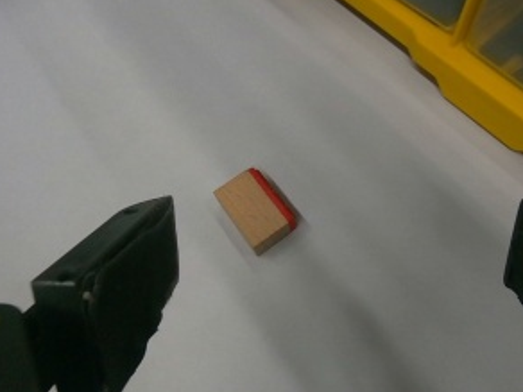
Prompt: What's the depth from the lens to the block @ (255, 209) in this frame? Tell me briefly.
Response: Measured from the camera, the block @ (255, 209) is 18.4 cm away.

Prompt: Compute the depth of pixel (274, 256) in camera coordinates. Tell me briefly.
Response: Looking through the camera, pixel (274, 256) is about 18.8 cm away.

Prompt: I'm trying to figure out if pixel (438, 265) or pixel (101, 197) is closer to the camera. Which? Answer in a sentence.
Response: In the comparison between pixel (438, 265) and pixel (101, 197), the closer to the camera is pixel (438, 265).

